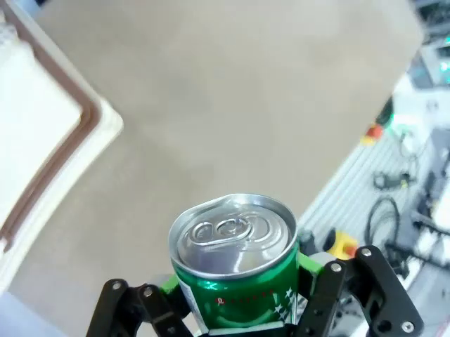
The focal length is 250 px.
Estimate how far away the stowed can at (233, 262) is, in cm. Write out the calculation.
True size: about 5.2 cm
Endpoints: (174, 266), (296, 258)
Size in pixels = sqrt((296 - 174)^2 + (266 - 258)^2) = 122 px
Depth = focal length * true size / size in pixels = 250 * 5.2 / 122 = 10.7 cm
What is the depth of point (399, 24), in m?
0.501
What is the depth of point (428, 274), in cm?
76.1
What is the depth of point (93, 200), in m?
0.345
